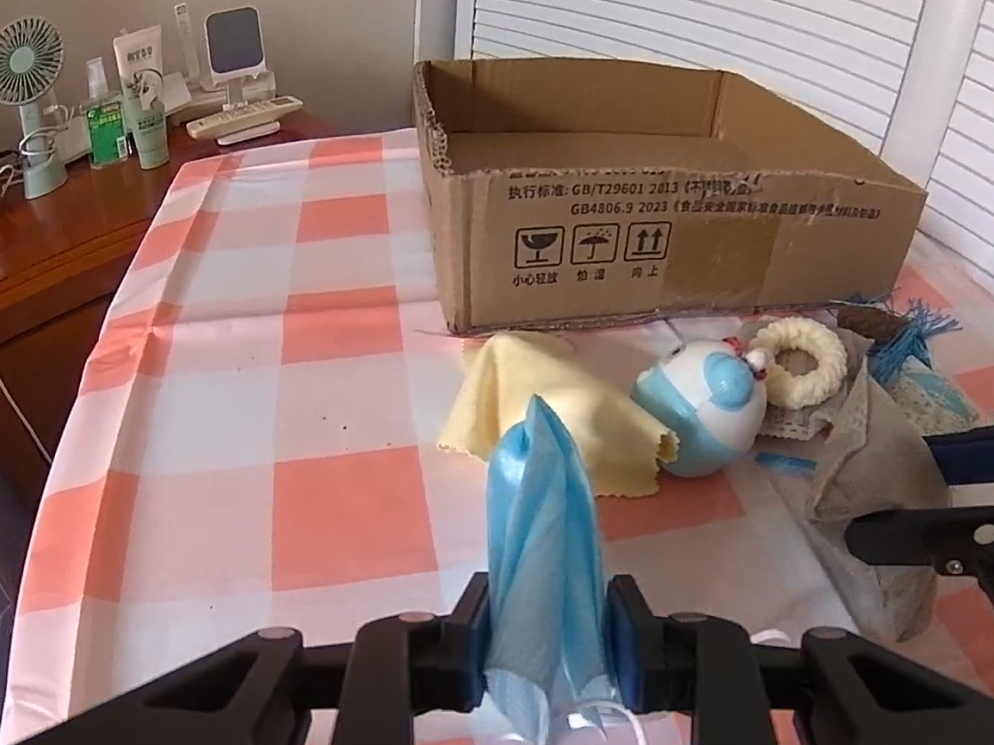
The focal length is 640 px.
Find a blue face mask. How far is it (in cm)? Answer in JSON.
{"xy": [545, 661], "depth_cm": 12.2}
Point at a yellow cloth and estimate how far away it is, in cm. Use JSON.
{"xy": [621, 443], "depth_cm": 21.2}
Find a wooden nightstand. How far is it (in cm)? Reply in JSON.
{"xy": [43, 268], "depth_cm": 41.7}
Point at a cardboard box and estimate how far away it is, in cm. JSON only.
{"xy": [588, 190], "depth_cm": 24.5}
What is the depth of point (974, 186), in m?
0.43
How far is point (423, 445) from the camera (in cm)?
24.1
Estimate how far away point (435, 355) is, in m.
0.28
